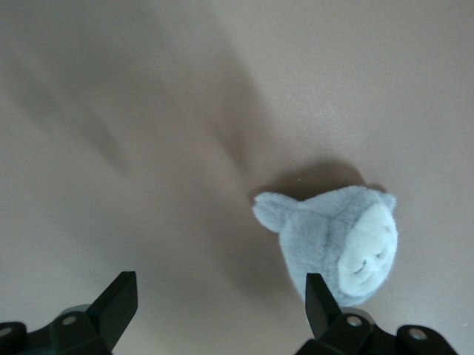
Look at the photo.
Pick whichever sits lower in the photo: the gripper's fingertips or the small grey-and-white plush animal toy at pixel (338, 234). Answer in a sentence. The gripper's fingertips are lower in the photo.
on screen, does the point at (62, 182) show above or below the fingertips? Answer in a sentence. In the frame, the point at (62, 182) is above the fingertips.
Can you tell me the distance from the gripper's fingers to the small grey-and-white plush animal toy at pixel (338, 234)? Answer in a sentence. From the fingertips, the distance to the small grey-and-white plush animal toy at pixel (338, 234) comes to 0.09 meters.
